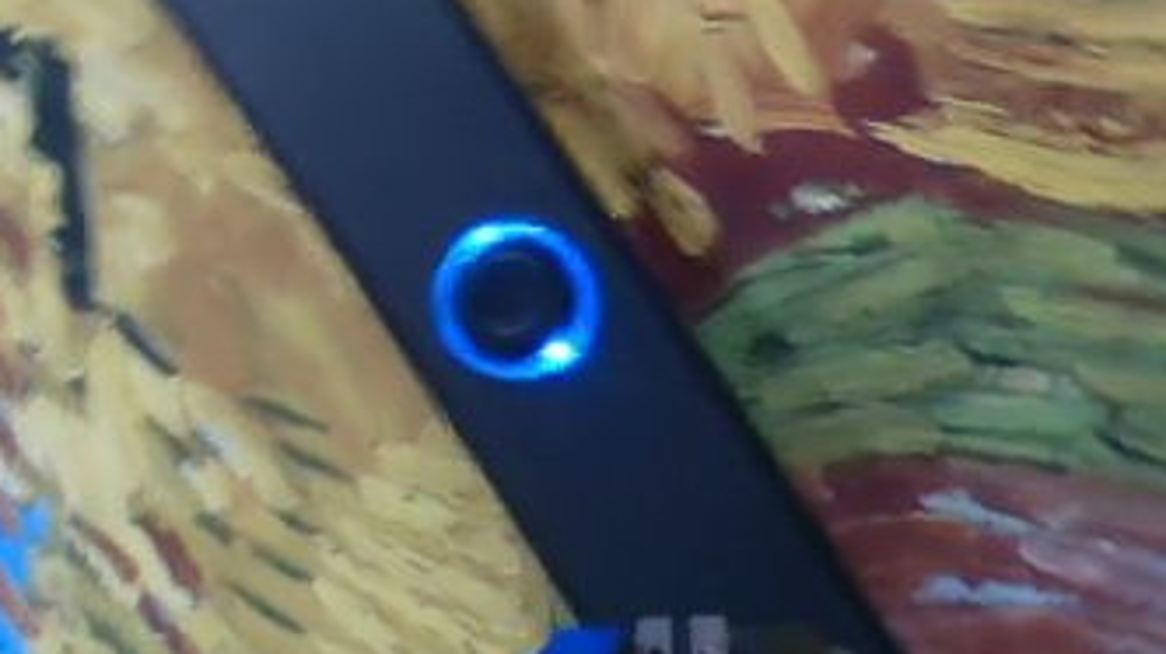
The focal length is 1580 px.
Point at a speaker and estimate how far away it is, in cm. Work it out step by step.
Position in the image: (586, 403)
Endpoints: (364, 289), (561, 155)
Apparent span = sqrt((561 - 364)**2 + (289 - 155)**2) = 238 px
Physical span ~ 5.4 cm
Depth = focal length * physical span / apparent span = 1580 * 5.4 / 238 = 35.8 cm
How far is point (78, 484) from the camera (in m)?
0.40
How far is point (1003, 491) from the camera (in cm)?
41.4
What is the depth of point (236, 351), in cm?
40.8
